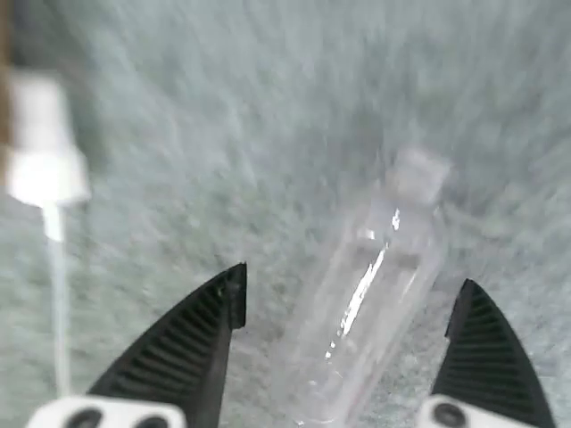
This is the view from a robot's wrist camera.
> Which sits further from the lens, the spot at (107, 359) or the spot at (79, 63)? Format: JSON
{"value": "spot at (107, 359)"}
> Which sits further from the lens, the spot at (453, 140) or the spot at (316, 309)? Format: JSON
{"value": "spot at (316, 309)"}
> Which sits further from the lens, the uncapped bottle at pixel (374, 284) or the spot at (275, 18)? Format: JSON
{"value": "uncapped bottle at pixel (374, 284)"}
